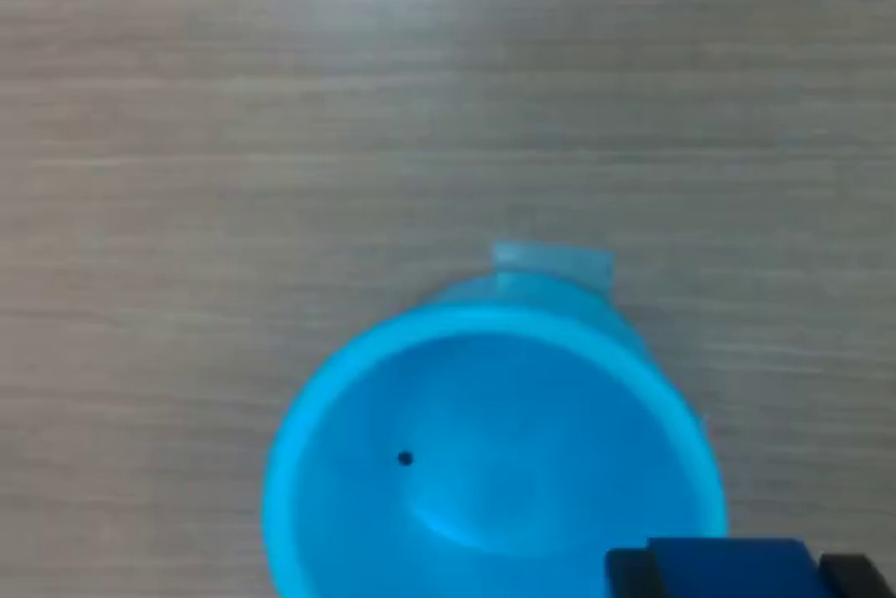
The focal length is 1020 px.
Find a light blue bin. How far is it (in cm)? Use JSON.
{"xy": [496, 436], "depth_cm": 28.8}
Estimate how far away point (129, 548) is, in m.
0.309
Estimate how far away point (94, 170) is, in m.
0.287
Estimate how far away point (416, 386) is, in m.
0.283
